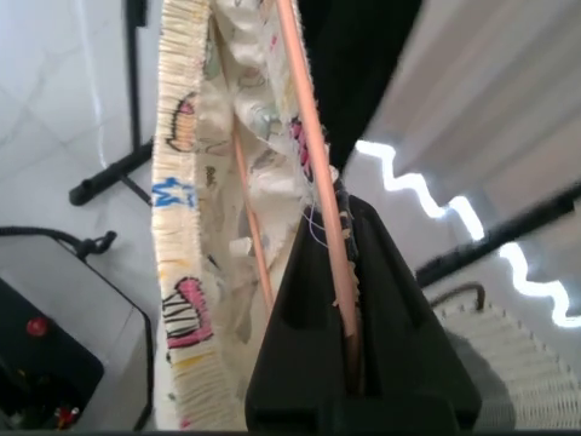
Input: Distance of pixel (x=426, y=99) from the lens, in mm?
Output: approx. 1136 mm
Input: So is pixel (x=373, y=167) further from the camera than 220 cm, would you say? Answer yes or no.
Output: no
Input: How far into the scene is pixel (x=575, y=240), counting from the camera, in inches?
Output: approx. 43.0 in
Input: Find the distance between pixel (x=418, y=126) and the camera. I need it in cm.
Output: approx. 121.9 cm
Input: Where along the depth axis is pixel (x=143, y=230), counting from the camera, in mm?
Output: approx. 1032 mm
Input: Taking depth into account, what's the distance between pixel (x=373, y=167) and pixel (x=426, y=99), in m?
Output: approx. 0.329 m
